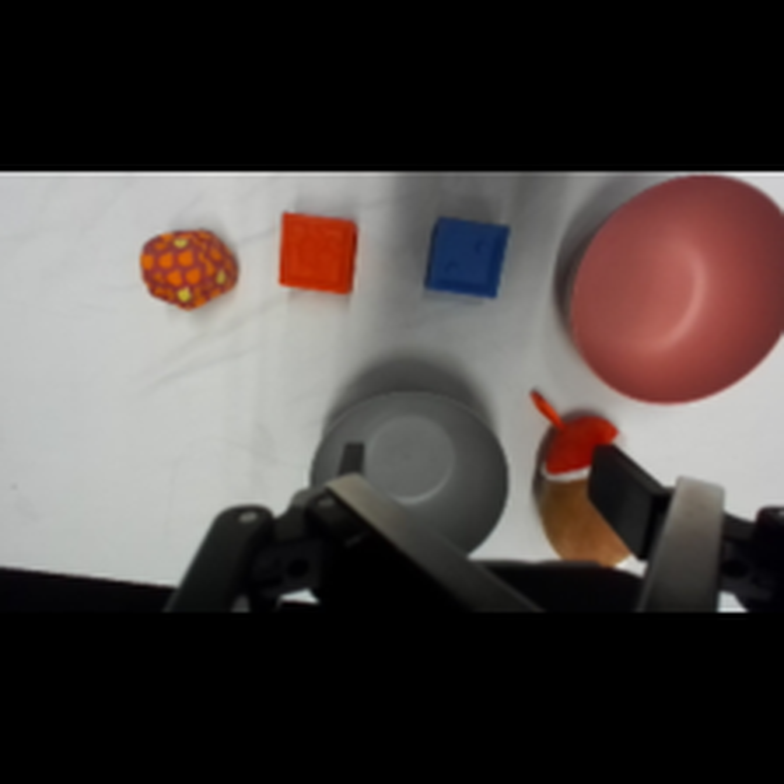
Let me know whether the orange-red cube near <320, 253> exceeds 7.8 cm in width.
Answer:
No.
For the pink bowl near <673, 288> and the small orange patterned ball near <190, 267>, whose distance to the camera is larger?
Answer:
That would be the pink bowl.
How far into the scene is the grey bowl near <411, 460>, counting from the camera? (in centimeters)
Answer:
The camera is 42.6 cm from the grey bowl near <411, 460>.
how wide would u say the blue cube near <467, 257> is
(in centimeters)
Answer:
About 5.9 cm, judging by the image.
